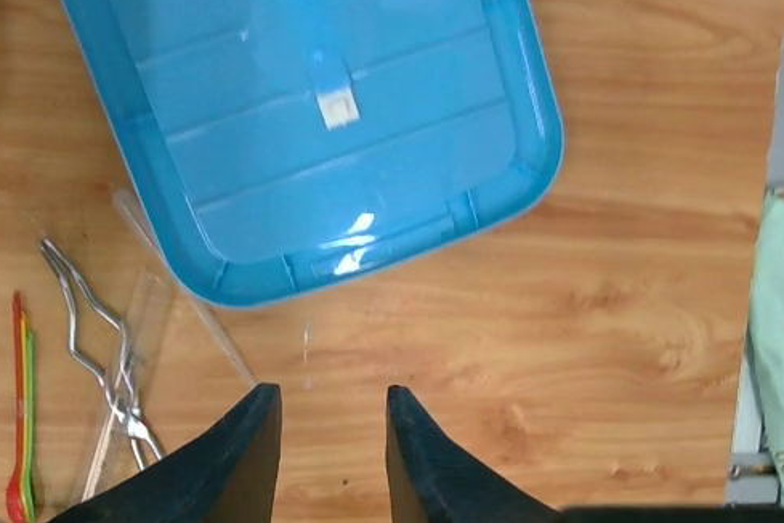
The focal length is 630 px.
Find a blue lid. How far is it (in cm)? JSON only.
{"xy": [329, 108], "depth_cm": 35.2}
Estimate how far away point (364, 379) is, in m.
0.388
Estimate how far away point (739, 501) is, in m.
0.445
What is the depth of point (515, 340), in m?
0.395
